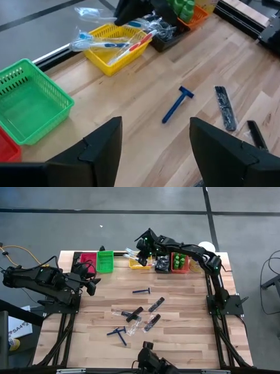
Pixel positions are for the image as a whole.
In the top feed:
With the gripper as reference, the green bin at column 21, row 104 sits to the left.
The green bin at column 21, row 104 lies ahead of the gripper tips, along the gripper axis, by 10in.
